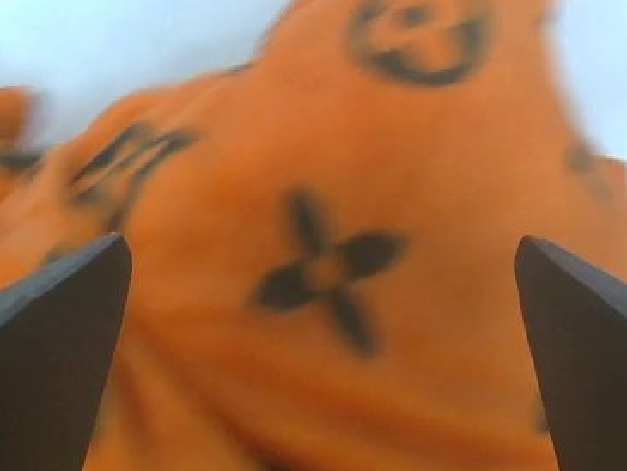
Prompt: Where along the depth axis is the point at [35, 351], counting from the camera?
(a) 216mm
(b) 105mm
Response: b

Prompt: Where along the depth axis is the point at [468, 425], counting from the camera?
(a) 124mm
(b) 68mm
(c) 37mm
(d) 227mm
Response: d

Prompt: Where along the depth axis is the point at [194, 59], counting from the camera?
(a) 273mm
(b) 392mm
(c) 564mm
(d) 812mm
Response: b

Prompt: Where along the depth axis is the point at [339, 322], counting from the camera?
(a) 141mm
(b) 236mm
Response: b

